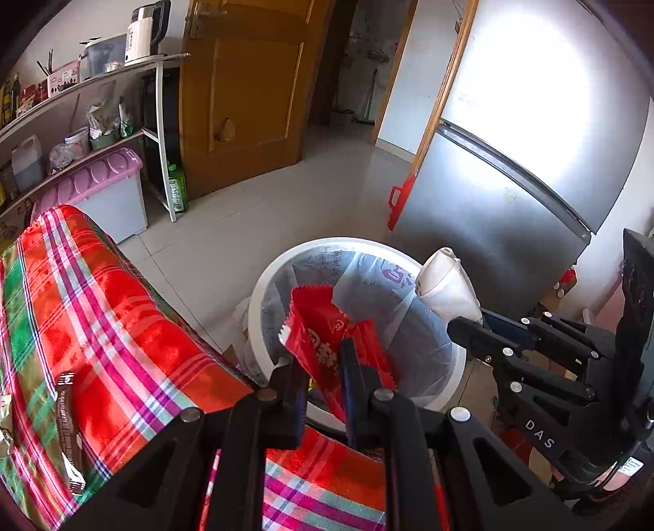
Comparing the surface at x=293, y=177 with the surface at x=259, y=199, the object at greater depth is the surface at x=293, y=177.
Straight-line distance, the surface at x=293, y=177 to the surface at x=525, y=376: 1.499 metres.
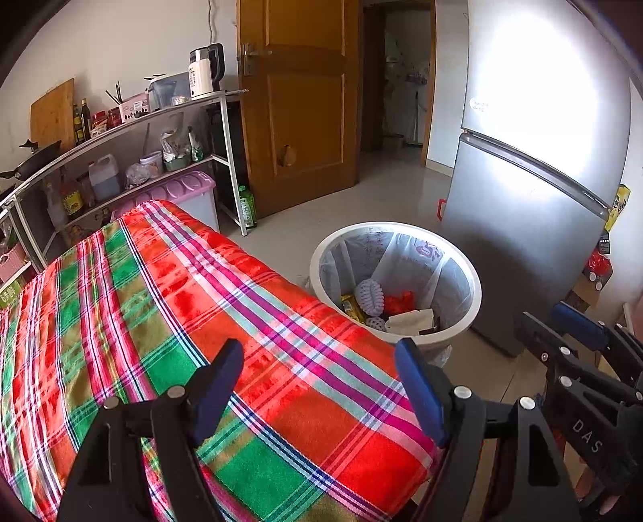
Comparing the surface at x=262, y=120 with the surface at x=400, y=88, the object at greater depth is the surface at x=400, y=88.
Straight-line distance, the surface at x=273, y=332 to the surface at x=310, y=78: 1.371 metres.
